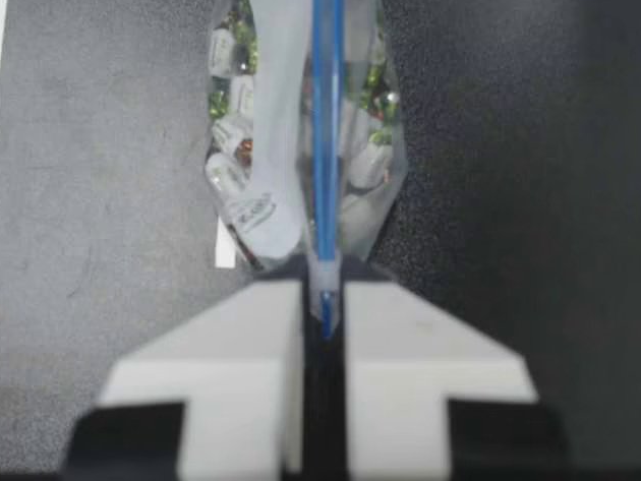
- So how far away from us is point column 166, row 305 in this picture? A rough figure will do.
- 277 millimetres
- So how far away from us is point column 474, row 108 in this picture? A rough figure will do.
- 303 millimetres
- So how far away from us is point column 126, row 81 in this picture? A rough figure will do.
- 284 millimetres
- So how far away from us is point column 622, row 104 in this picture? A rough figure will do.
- 313 millimetres
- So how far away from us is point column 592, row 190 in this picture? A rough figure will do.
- 307 millimetres
